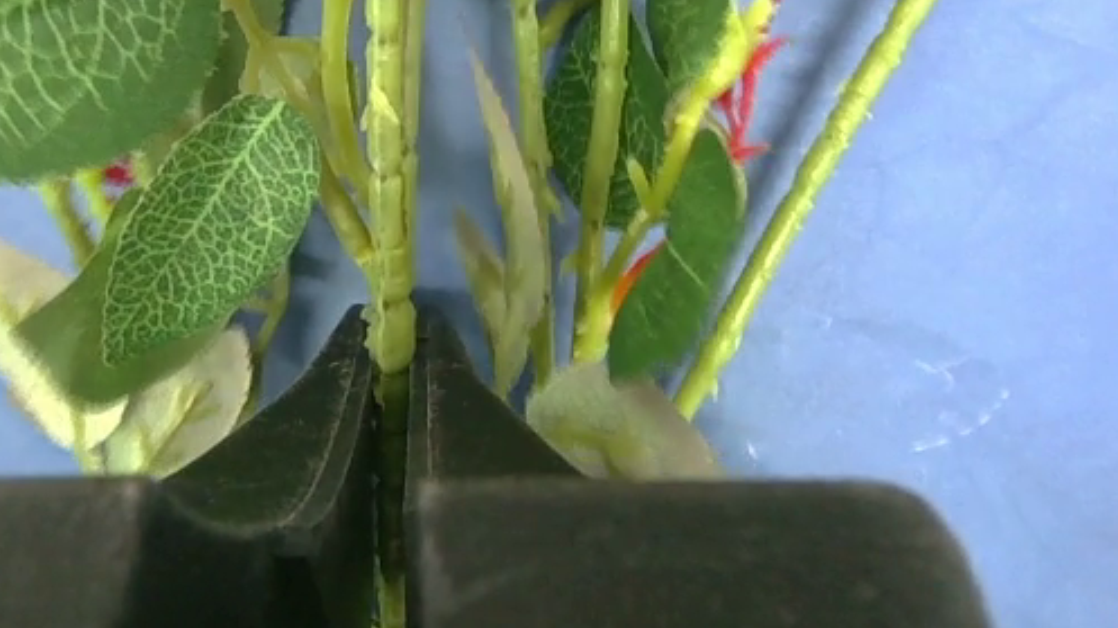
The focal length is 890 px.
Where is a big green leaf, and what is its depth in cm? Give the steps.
Location: (221, 214)
Endpoints: (124, 361), (291, 110)
Size in pixels = √((291 - 124)² + (361 - 110)²) = 301 px
Actual size ≈ 3.7 cm
Depth = focal length · actual size / size in pixels = 890 · 3.7 / 301 = 10.9 cm
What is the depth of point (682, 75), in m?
0.110
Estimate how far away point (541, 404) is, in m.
0.120
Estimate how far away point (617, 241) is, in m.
0.131
